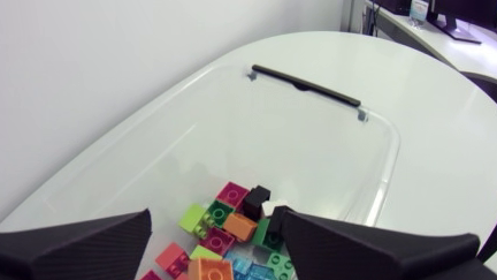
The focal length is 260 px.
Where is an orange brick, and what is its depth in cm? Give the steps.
Position in the image: (241, 226)
Edges: (227, 218), (253, 235)
Apparent span = sqrt((253 - 227)**2 + (235 - 218)**2) = 31 px
Real span ~ 3.5 cm
Depth = focal length * real span / apparent span = 260 * 3.5 / 31 = 29.4 cm
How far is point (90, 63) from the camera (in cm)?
40.6
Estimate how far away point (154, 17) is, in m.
0.463
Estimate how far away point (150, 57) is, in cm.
49.9
